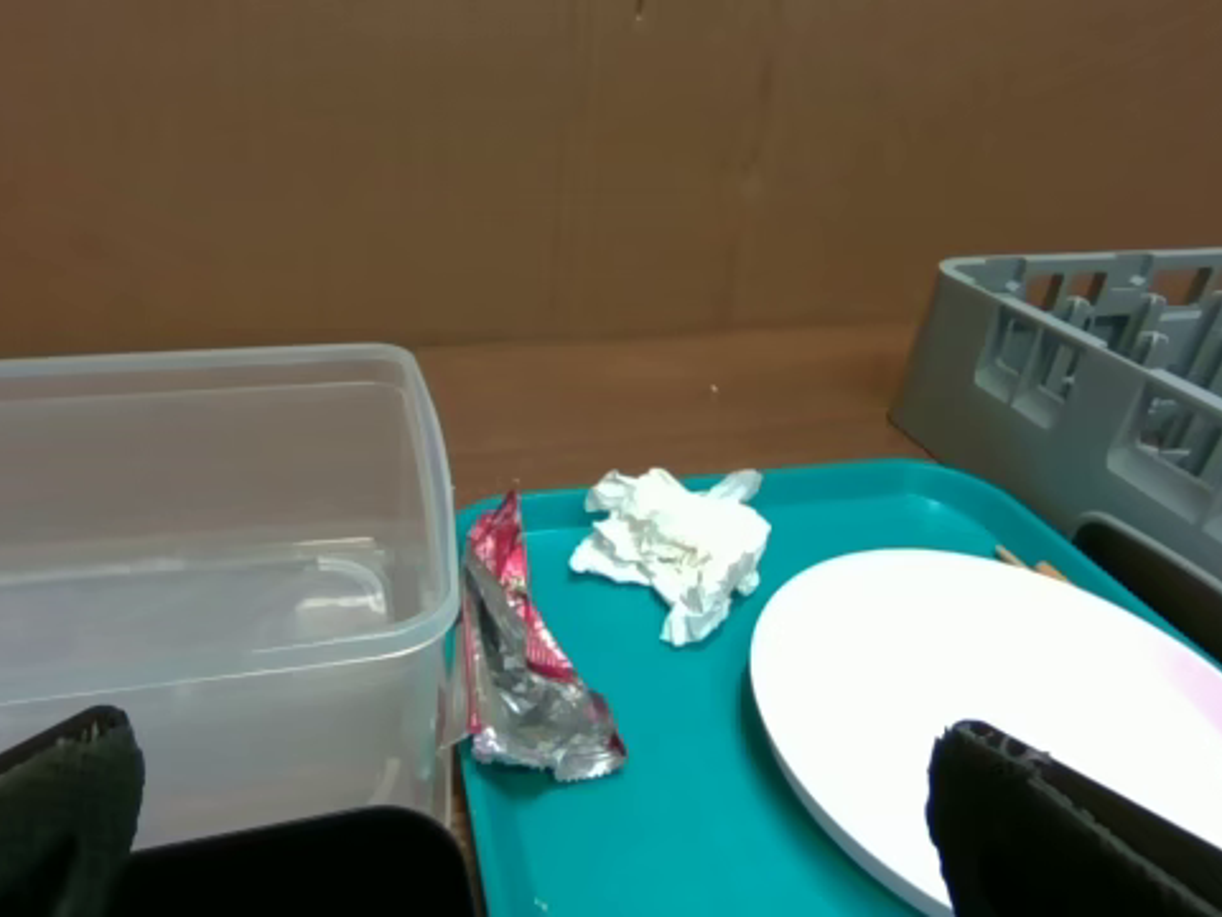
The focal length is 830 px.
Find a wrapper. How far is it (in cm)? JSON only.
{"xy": [515, 668], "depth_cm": 30.0}
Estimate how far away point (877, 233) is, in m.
0.65
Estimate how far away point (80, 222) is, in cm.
52.5
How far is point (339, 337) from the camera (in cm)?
60.0
